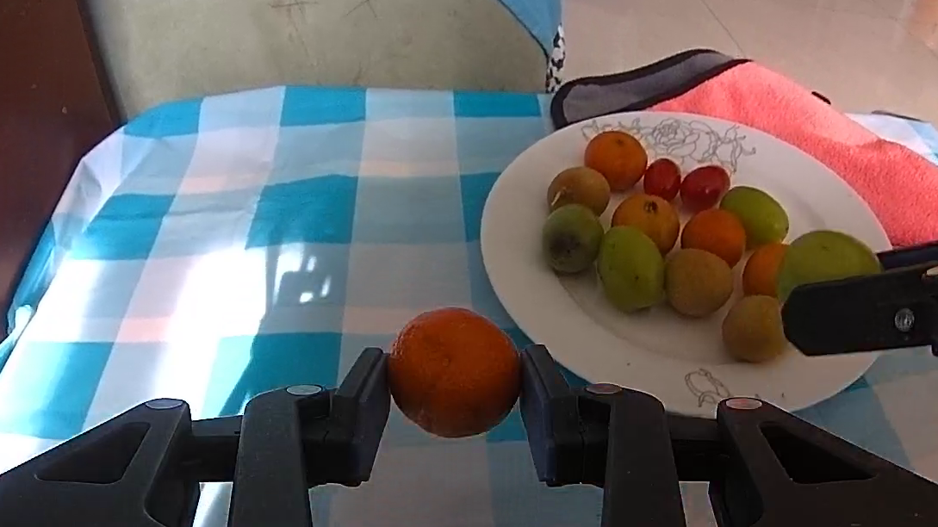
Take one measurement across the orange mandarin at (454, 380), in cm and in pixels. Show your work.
Actual size ≈ 2.9 cm
Opposite edges: (454, 307), (454, 437)
Size in pixels = 437 − 307 = 130 px
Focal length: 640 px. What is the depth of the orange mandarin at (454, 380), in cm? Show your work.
Distance = focal length × actual size ÷ size in pixels = 640 × 2.9 ÷ 130 = 14.3 cm
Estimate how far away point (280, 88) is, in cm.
41.4
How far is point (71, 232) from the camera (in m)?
0.324
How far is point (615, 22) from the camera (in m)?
1.277
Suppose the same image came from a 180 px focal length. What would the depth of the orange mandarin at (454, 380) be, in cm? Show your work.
Distance = focal length × actual size ÷ size in pixels = 180 × 2.9 ÷ 130 = 4.0 cm
